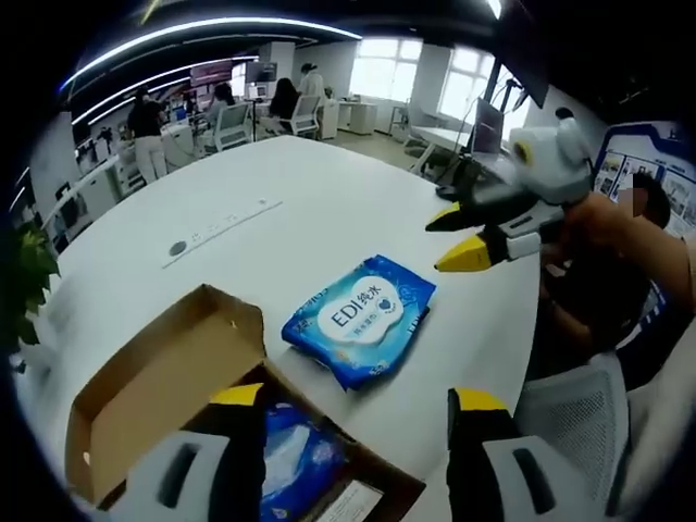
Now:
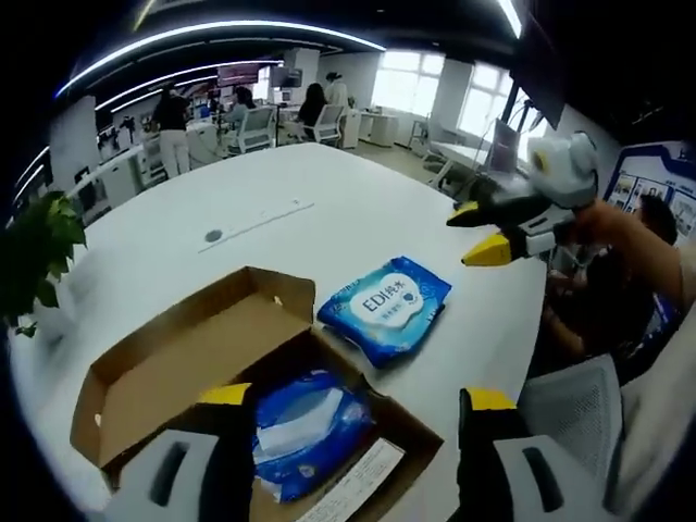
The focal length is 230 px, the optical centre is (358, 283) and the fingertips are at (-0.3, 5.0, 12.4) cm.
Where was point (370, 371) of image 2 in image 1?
[341, 398]
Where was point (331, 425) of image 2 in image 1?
[298, 469]
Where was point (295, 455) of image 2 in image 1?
[265, 498]
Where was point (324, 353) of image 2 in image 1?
[283, 389]
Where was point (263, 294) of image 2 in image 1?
[222, 314]
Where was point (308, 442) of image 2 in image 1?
[276, 486]
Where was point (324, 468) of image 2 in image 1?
[297, 510]
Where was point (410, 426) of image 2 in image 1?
[385, 472]
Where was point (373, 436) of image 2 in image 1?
[346, 478]
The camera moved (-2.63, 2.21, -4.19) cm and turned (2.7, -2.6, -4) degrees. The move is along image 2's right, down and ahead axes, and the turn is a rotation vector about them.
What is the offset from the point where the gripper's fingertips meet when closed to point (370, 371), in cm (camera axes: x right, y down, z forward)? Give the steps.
Match in image 1: (341, 398)
Lens distortion: too large to triangulate
Estimated depth ≈ 26.6 cm
Right of the camera ≈ 1.4 cm
Down from the camera ≈ 10.8 cm
Offset = (right, down, depth) − fingertips = (1.4, 10.8, 26.6) − (-0.3, 5.0, 12.4) = (1.7, 5.8, 14.2) cm
Between the fingers? no
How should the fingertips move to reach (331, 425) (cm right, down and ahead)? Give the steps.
Match in image 1: (298, 469)
Lens distortion: too large to triangulate
Estimated depth ≈ 16.3 cm
Right of the camera ≈ -2.3 cm
Down from the camera ≈ 11.8 cm
Offset = (right, down, depth) − fingertips = (-2.3, 11.8, 16.3) − (-0.3, 5.0, 12.4) = (-2.0, 6.8, 3.9) cm
Between the fingers? no
